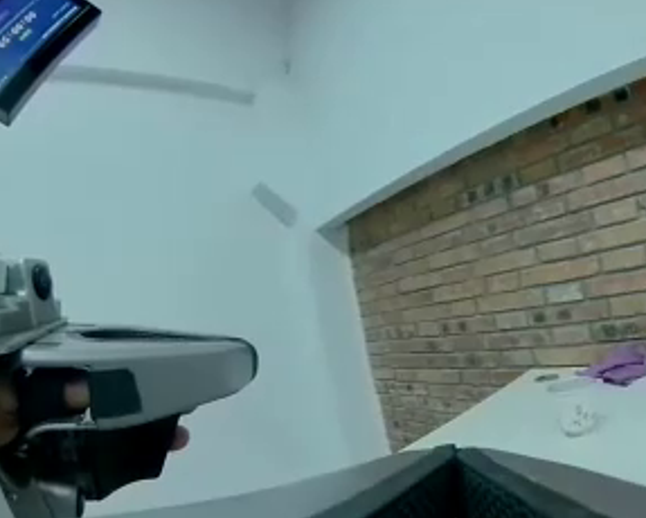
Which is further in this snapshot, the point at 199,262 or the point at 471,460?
the point at 199,262

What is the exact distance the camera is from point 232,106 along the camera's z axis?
5.377 ft

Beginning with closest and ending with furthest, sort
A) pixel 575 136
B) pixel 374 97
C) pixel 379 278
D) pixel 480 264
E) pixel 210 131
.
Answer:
pixel 575 136
pixel 480 264
pixel 374 97
pixel 379 278
pixel 210 131

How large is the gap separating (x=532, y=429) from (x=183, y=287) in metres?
1.322

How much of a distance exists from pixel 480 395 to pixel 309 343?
765 millimetres

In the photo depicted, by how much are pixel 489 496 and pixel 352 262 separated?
153.4 cm

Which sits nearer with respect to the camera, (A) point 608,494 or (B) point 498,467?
(A) point 608,494

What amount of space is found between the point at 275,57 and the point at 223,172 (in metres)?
0.728

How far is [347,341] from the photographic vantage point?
1.525 meters

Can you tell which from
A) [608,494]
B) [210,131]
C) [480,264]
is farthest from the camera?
[210,131]

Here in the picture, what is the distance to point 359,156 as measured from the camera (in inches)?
49.81

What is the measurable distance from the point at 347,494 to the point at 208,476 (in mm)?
1517

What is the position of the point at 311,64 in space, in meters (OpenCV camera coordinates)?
(-0.102, -0.933, 1.599)

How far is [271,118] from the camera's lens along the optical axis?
1710 millimetres

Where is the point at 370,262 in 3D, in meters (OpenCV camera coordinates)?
(0.199, 0.014, 1.477)

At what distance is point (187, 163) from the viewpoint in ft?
4.961

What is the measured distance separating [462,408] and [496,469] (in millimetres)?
1150

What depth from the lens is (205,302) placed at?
4.716 ft

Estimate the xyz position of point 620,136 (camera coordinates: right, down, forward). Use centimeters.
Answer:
(67.0, -31.8, 57.3)

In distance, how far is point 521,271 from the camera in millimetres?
838

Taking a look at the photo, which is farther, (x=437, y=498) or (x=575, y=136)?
(x=575, y=136)

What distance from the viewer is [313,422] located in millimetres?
1494

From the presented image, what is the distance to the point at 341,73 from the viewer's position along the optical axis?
54.05 inches
